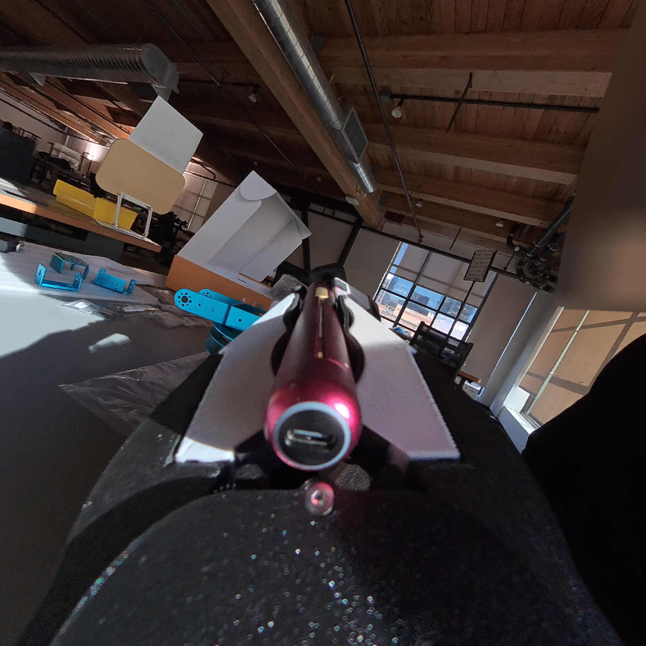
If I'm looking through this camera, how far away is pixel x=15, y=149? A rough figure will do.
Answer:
1.43 meters
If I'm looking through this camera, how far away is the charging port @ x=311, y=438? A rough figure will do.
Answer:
0.06 meters
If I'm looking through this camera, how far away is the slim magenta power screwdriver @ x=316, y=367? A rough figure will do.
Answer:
0.07 meters
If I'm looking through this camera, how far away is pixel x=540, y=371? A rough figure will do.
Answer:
4.14 meters
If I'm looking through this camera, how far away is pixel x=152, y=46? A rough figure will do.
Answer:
3.35 meters
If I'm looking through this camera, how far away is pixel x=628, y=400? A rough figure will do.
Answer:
0.22 meters
